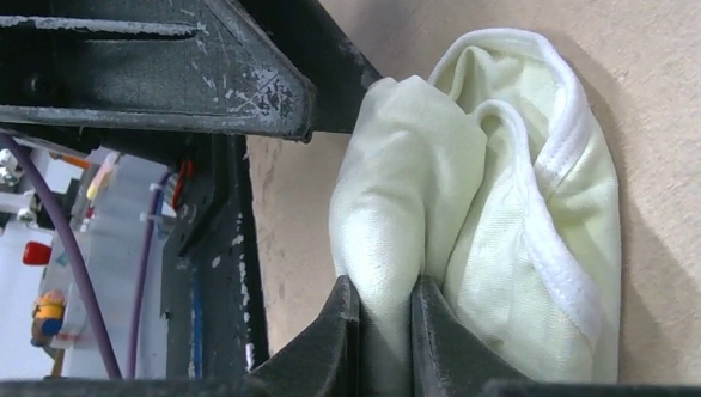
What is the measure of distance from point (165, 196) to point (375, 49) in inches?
11.29

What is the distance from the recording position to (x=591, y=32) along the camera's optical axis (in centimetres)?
13.1

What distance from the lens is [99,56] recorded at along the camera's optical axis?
0.137 metres

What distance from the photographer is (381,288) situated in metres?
0.123

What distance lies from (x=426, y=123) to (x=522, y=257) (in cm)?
4.5

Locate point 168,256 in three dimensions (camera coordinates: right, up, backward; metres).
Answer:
(-0.137, -0.045, -0.404)

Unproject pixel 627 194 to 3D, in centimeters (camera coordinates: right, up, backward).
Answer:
(6.1, 0.1, -11.0)

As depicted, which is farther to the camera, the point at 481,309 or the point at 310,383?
the point at 481,309

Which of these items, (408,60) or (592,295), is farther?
(408,60)

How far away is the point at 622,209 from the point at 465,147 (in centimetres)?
4.3

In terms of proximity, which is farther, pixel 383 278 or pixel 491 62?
pixel 491 62

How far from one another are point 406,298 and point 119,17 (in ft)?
0.319

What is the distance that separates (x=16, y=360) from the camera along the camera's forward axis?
2587 millimetres

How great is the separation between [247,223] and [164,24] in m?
0.190

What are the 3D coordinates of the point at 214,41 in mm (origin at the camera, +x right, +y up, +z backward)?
(-31, 36, -125)

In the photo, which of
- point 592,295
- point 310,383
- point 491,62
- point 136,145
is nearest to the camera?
point 310,383

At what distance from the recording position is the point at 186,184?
391mm

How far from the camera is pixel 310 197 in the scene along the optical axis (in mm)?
245

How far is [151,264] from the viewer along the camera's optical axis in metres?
0.454

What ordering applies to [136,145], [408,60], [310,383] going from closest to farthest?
[310,383] → [408,60] → [136,145]

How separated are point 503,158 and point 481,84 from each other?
3.0cm

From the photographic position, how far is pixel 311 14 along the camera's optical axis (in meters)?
0.200

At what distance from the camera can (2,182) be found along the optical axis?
4.995ft
